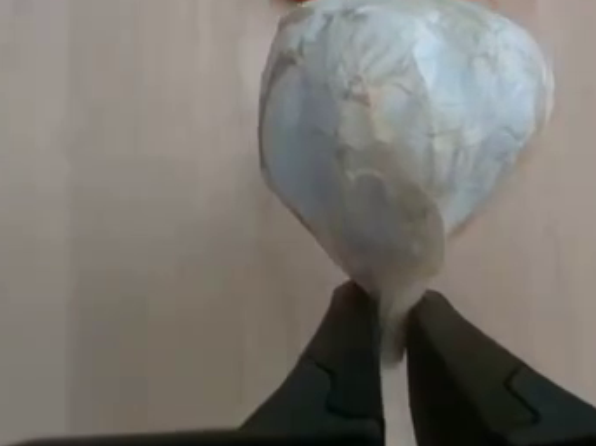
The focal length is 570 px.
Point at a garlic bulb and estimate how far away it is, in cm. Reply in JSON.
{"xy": [409, 84], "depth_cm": 8.9}
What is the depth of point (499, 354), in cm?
7.9
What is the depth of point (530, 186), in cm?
17.8
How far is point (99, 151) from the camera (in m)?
0.155
